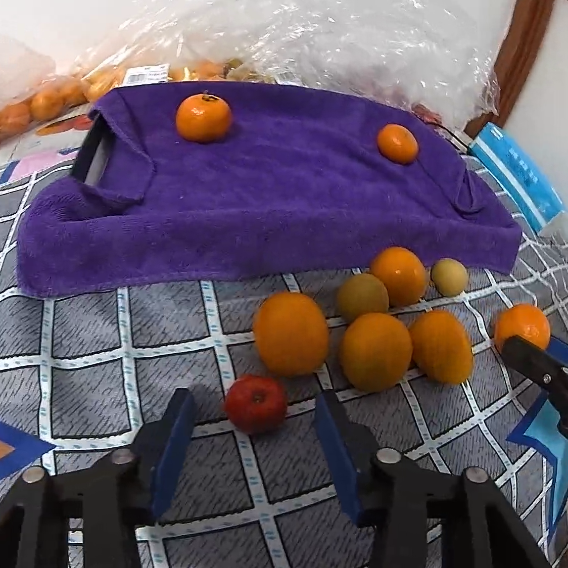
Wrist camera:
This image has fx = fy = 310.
Question: Which is shorter in length in real life, the orange fruit seen at (290, 332) or the small red fruit seen at (256, 403)?
a. the orange fruit
b. the small red fruit
Answer: b.

Question: Toward the small red fruit seen at (256, 403), how far does the orange fruit seen at (290, 332) need to go in each camera direction: left/right, up/down, forward/back?
a. left: 1 inch; down: 1 inch; back: 0 inches
b. left: 1 inch; up: 1 inch; back: 0 inches
Answer: a.

